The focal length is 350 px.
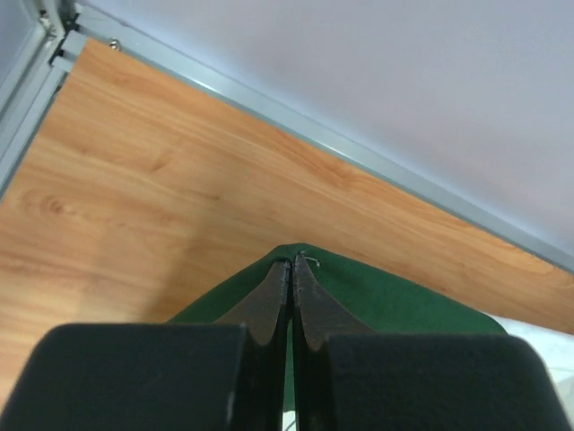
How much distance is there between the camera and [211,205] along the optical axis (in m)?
0.33

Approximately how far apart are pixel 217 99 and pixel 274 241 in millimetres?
153

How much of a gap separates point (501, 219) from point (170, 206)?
441 millimetres

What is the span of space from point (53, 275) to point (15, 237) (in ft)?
0.13

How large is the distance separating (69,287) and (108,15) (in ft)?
0.82

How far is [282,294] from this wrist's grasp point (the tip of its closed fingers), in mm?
49

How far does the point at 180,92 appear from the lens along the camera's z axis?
334mm

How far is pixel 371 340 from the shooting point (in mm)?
33

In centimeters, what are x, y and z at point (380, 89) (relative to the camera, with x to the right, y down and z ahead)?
(7.8, -11.5, 31.2)

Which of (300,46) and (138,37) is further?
(138,37)

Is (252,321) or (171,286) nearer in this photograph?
(252,321)

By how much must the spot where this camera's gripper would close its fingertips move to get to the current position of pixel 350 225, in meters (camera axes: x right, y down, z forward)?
(0.064, -0.012, 0.239)

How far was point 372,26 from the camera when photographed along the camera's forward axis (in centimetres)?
25.2

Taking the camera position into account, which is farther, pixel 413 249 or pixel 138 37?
pixel 413 249

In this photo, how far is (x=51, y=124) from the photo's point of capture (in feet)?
0.95

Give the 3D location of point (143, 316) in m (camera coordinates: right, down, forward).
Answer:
(-0.129, 0.085, 0.299)

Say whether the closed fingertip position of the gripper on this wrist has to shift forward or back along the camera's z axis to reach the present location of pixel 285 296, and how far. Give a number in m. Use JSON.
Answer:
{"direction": "back", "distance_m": 0.049}

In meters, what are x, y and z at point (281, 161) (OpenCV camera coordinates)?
(-0.013, -0.059, 0.366)

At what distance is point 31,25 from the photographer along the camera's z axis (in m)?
0.31

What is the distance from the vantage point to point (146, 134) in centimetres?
31.8

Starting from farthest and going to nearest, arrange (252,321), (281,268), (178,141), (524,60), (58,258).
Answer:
(178,141), (58,258), (524,60), (281,268), (252,321)

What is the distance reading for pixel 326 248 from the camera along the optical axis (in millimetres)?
374

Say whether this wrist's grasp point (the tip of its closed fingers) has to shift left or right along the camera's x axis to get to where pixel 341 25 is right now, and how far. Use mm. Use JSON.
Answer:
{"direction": "right", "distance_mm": 37}

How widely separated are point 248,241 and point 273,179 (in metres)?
0.07

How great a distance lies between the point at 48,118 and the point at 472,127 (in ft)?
1.22

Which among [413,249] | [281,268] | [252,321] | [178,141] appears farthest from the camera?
[413,249]

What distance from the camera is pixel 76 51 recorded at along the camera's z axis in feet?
1.04
